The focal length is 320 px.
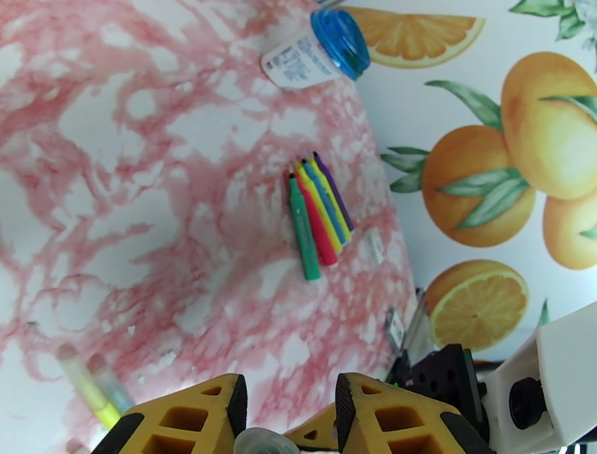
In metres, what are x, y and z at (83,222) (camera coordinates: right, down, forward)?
(-0.135, -0.006, 0.172)

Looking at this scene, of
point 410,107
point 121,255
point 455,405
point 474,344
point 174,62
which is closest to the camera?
point 455,405

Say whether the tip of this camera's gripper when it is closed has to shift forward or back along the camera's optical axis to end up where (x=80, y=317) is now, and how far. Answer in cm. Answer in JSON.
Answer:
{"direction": "forward", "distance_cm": 6.9}

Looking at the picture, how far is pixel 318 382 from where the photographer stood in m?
0.339

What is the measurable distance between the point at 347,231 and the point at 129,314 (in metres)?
0.292

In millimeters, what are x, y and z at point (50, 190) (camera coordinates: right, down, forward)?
(-153, -26, 153)

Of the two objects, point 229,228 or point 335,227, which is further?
point 335,227

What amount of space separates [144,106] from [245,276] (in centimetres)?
17.1

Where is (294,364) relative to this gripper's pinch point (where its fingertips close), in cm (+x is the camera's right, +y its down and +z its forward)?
(0.0, 9.2, 22.1)

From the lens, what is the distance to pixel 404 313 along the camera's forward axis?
590 millimetres

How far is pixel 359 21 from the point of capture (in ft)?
1.868

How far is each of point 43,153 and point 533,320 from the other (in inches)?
36.07

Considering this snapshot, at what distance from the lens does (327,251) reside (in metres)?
0.370

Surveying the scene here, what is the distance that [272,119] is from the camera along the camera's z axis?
0.347 m

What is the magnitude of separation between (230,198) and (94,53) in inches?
7.11

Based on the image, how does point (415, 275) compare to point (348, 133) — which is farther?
point (415, 275)

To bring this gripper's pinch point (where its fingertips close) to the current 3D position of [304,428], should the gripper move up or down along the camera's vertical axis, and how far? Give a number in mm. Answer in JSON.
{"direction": "down", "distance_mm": 36}

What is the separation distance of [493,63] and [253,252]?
58.3 centimetres

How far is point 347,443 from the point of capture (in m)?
0.072

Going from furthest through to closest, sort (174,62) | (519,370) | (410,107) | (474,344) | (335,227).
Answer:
(474,344) > (410,107) > (335,227) > (174,62) > (519,370)

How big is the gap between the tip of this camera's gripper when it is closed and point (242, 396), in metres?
0.018

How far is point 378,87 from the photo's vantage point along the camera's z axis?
24.16 inches

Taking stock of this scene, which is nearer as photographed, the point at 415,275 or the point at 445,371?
the point at 445,371

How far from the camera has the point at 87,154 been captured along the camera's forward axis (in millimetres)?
177

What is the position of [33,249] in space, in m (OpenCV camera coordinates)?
(-0.156, 0.012, 0.140)

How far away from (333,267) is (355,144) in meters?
0.231

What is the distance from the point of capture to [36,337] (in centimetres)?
13.1
